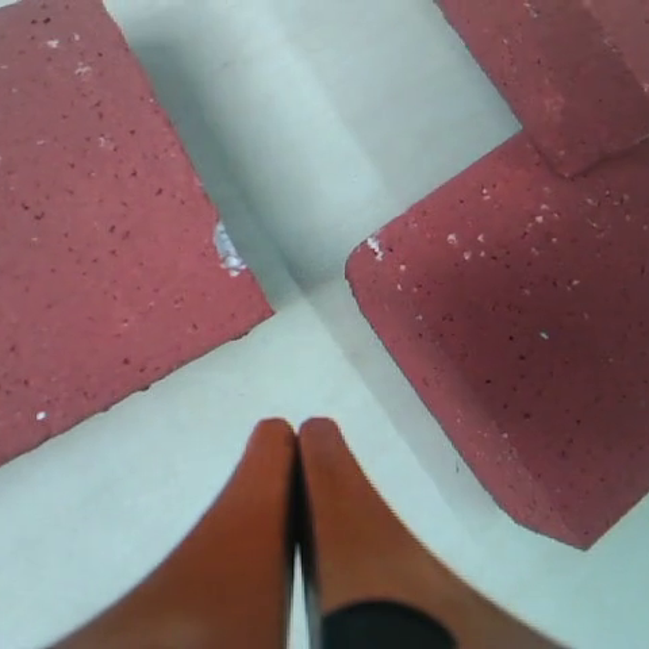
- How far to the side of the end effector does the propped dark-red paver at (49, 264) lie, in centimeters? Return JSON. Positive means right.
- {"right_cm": -6.8}
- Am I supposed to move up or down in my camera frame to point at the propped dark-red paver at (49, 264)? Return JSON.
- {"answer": "up"}
